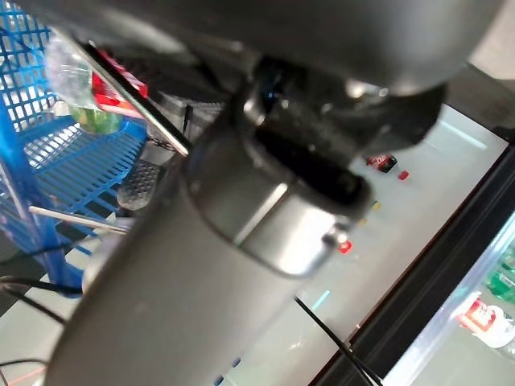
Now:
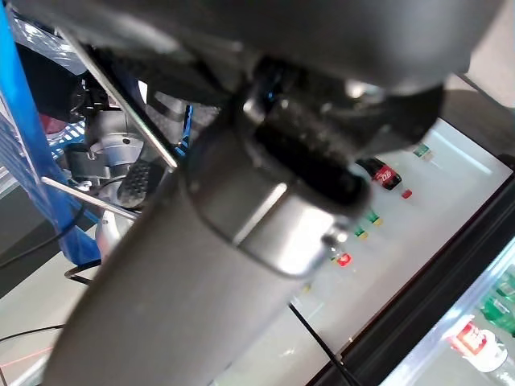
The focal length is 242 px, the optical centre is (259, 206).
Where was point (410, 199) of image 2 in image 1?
[407, 181]
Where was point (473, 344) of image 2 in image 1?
[482, 321]
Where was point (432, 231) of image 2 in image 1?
[432, 211]
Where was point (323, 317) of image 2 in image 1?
[329, 306]
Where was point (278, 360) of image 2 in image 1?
[287, 353]
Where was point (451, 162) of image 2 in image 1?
[446, 139]
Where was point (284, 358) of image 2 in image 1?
[293, 350]
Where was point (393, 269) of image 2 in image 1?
[396, 253]
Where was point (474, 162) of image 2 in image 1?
[469, 138]
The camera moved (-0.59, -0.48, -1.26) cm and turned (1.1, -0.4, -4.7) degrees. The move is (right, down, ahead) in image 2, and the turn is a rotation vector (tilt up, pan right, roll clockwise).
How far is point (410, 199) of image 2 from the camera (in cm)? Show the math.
Match in image 1: (407, 181)
Lens distortion: small
Corrected for the turn = (407, 181) rotated by (-1.1, 0.4, 4.7) degrees = (411, 198)
Shift in x = 411 - 410 = 1 px, too small to triangulate
Depth: about 76.1 cm
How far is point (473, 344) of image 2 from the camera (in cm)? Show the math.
Match in image 1: (482, 321)
Lens distortion: small
Corrected for the turn = (482, 321) rotated by (-1.1, 0.4, 4.7) degrees = (477, 346)
Shift in x = 477 - 473 = 4 px, too small to triangulate
Depth: about 44.5 cm
